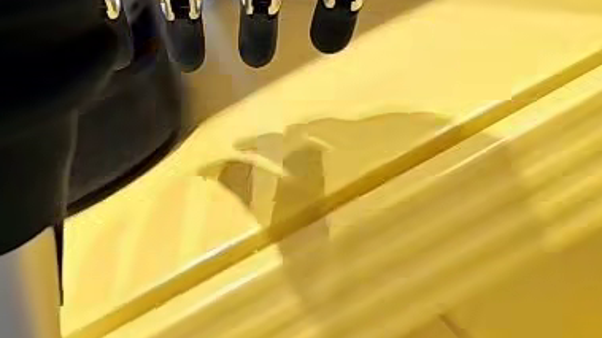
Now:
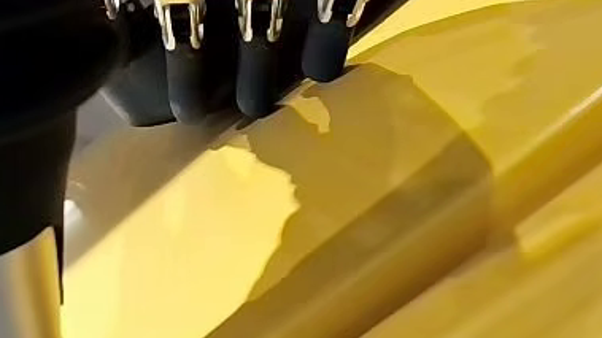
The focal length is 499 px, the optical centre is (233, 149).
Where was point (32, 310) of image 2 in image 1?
on the gripper
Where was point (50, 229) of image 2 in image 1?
on the gripper
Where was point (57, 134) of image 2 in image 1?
on the gripper
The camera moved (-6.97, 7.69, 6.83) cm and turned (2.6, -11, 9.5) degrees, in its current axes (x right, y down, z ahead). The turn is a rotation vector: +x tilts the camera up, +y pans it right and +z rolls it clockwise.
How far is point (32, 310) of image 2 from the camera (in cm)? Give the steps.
In image 1: it moves with the camera, so can't triangulate
Depth by eye ~ 8.0 cm
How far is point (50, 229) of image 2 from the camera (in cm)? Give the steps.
In image 1: it moves with the camera, so can't triangulate
Depth by eye ~ 7.5 cm
